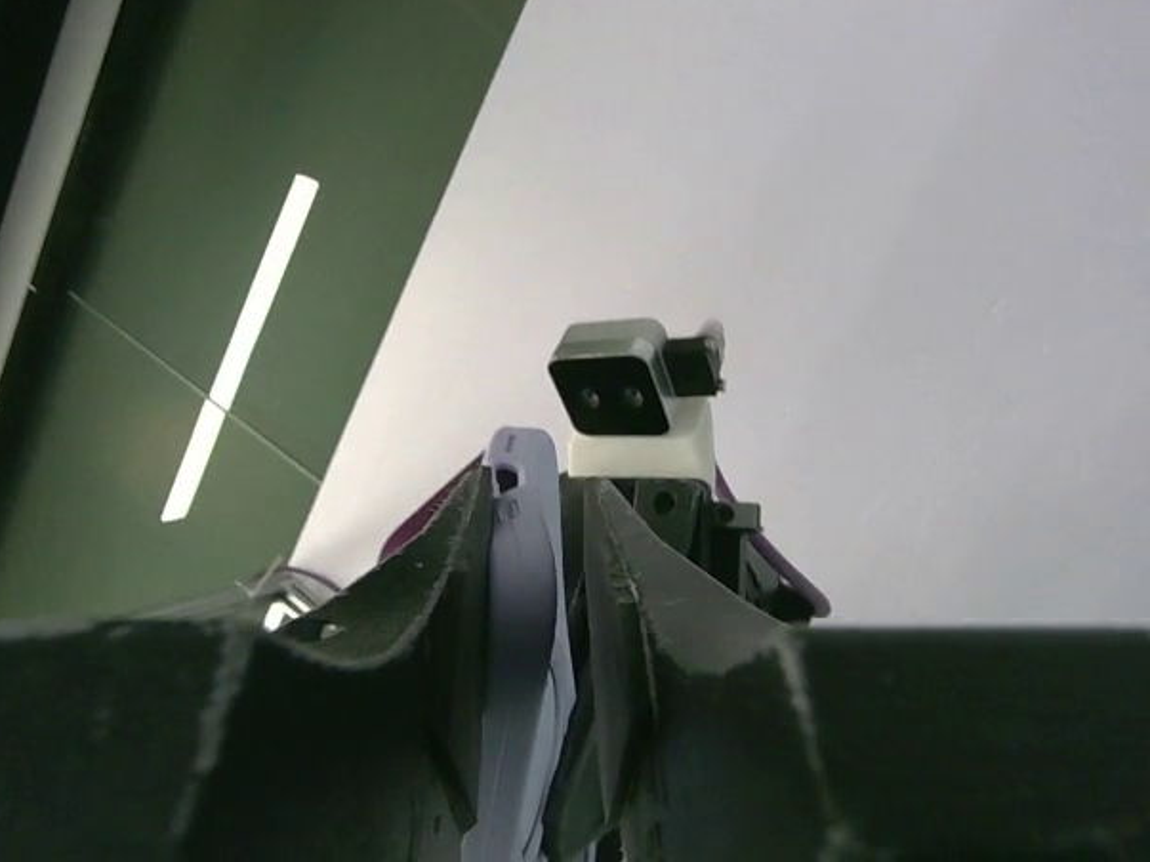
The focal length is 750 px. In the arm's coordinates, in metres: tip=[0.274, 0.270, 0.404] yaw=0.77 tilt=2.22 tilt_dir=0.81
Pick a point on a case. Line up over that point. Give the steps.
Case: at (523, 597)
Spot straight below the gripper: (542, 494)
Gap right in the image ≈ -0.020 m
Gap up in the image ≈ -0.002 m
Image right, in the arm's axes = (cos(yaw), sin(yaw)) = (cos(0.77), sin(0.77)) = (0.718, 0.696)
Image up, in the arm's axes = (-sin(yaw), cos(yaw)) = (-0.696, 0.718)
Move = gap right * image right + gap up * image up = -0.020 * (0.718, 0.696) + (-0.002) * (-0.696, 0.718) = (-0.013, -0.015) m
Target = tip + move = (0.274, 0.270) + (-0.013, -0.015) = (0.261, 0.255) m
Distance to move = sqrt((-0.013)^2 + (-0.015)^2) = 0.01985 m
Already lined up (within 0.02 m)? 0.01985 < 0.02, so yes
